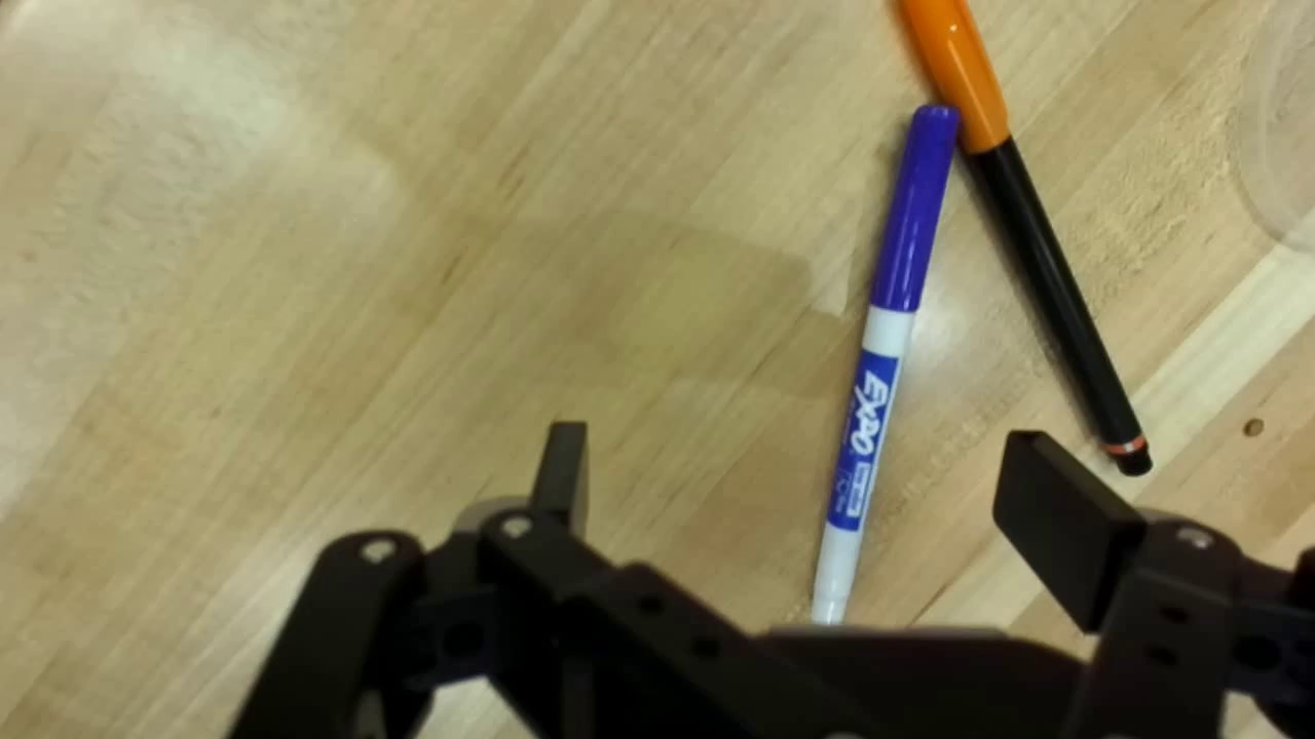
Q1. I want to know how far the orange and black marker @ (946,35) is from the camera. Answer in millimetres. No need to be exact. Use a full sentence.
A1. The orange and black marker @ (946,35) is at a depth of 164 mm.

